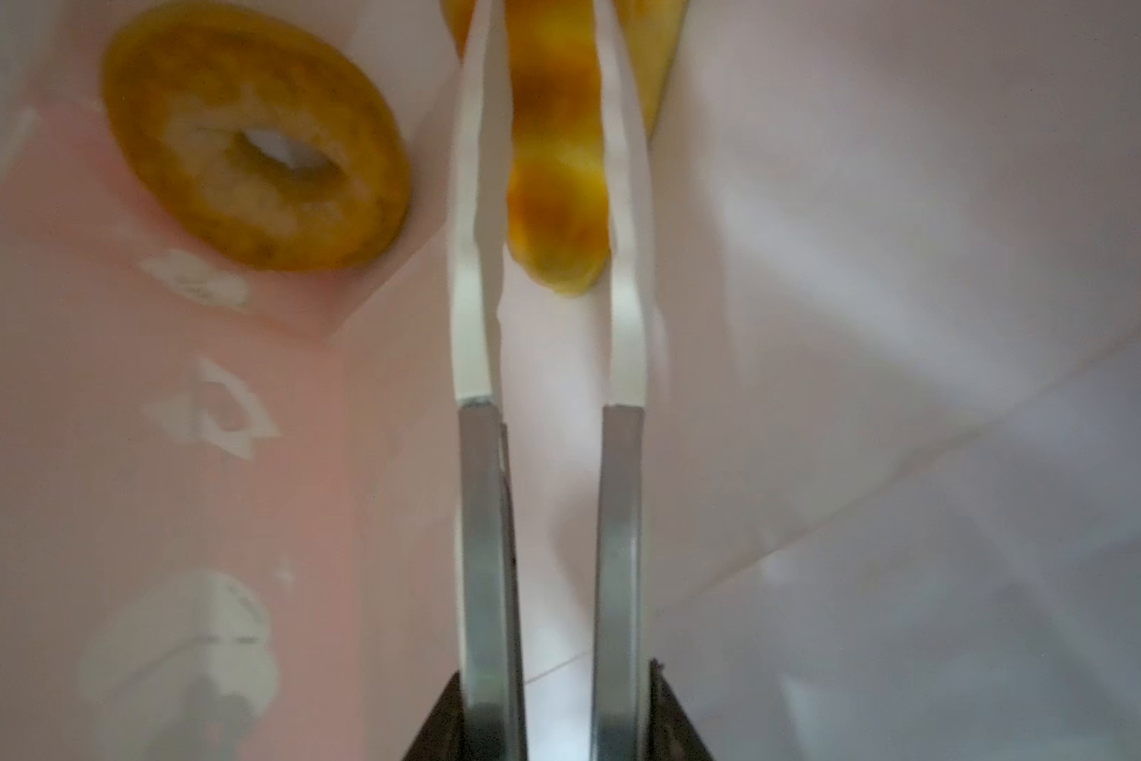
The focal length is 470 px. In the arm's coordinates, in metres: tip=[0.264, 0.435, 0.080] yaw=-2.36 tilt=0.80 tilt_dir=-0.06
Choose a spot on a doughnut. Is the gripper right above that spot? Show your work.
Doughnut: at (212, 71)
Spot straight below the gripper: (554, 693)
Gap right in the image ≈ -0.115 m
Gap up in the image ≈ 0.164 m
Image right, in the arm's axes = (cos(yaw), sin(yaw)) = (cos(-2.36), sin(-2.36)) = (-0.710, -0.704)
Image up, in the arm's axes = (-sin(yaw), cos(yaw)) = (0.704, -0.710)
Move = gap right × image right + gap up × image up = -0.115 × (-0.710, -0.704) + 0.164 × (0.704, -0.710) = (0.197, -0.035) m
New position = tip + move = (0.264, 0.435) + (0.197, -0.035) = (0.461, 0.400) m
Length of the move = √(0.197² + (-0.035)²) = 0.200 m
Lined up (within 0.02 m)? 0.200 ≥ 0.02, so no
